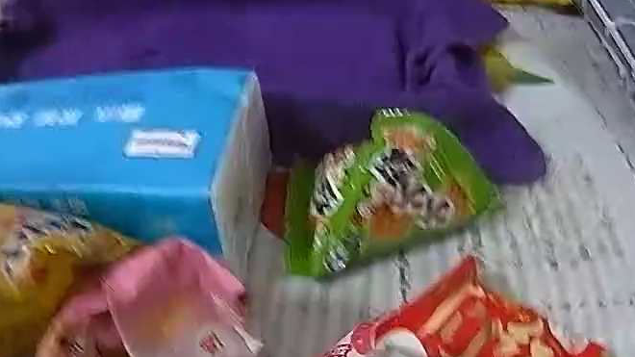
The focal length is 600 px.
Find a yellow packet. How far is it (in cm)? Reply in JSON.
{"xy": [27, 264], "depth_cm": 16.0}
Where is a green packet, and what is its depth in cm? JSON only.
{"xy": [383, 191], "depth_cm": 21.7}
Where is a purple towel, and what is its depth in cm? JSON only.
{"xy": [258, 42], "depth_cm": 38.3}
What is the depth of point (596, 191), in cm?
25.5
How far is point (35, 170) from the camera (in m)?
0.209
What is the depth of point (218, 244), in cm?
20.8
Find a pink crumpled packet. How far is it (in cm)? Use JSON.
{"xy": [152, 341], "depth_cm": 16.2}
